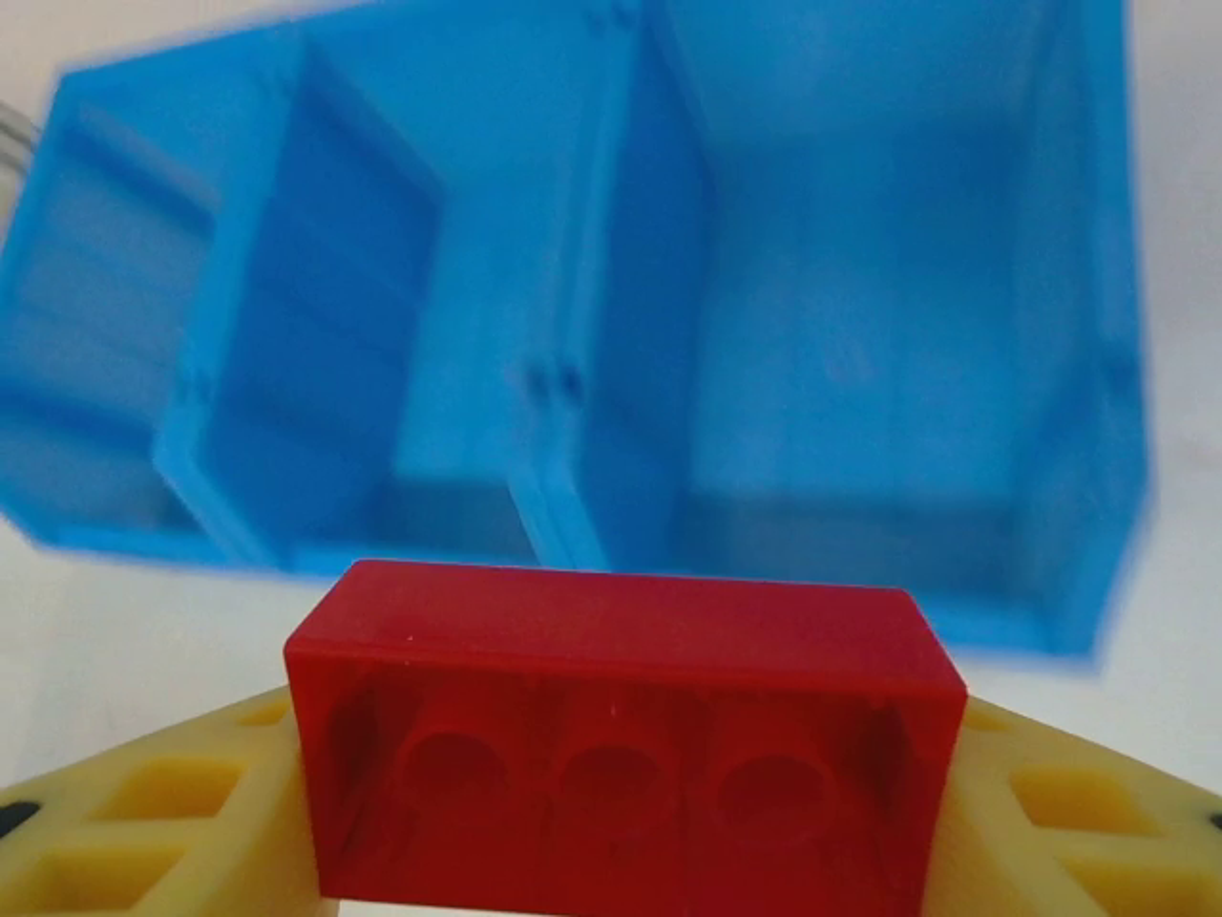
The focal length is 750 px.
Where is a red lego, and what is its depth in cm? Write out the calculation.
Location: (537, 744)
Edges: (300, 729), (948, 764)
Size in pixels = sqrt((948 - 300)**2 + (764 - 729)**2) = 649 px
Real size ~ 6.1 cm
Distance = focal length * real size / size in pixels = 750 * 6.1 / 649 = 7.0 cm
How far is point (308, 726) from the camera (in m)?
0.069
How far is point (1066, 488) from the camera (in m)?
0.195
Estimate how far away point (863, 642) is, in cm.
6.9
